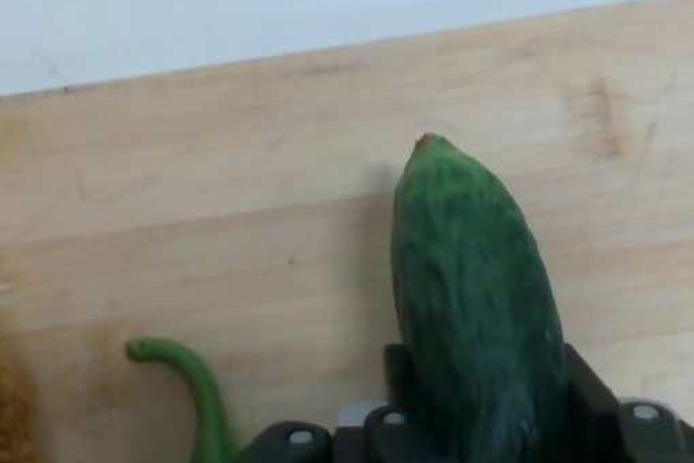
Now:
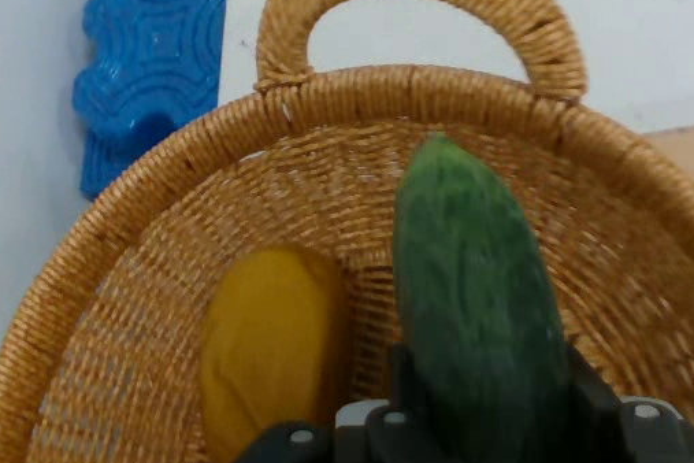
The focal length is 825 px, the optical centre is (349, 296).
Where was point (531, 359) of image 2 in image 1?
moved
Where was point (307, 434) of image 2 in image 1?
on the gripper
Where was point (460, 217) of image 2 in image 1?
moved
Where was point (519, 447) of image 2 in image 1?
moved
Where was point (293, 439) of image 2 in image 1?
on the gripper
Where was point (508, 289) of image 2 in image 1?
moved
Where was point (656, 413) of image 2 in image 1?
on the gripper
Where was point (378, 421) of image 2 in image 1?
on the gripper
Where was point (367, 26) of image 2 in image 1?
out of view
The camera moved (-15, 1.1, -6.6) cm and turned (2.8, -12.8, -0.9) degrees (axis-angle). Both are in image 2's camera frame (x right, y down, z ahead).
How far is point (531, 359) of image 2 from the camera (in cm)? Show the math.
Match in image 1: it moved, so can't triangulate
Depth by eye: about 16.0 cm
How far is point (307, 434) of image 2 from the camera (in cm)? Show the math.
Match in image 1: it moves with the camera, so can't triangulate
Depth by eye: about 14.5 cm
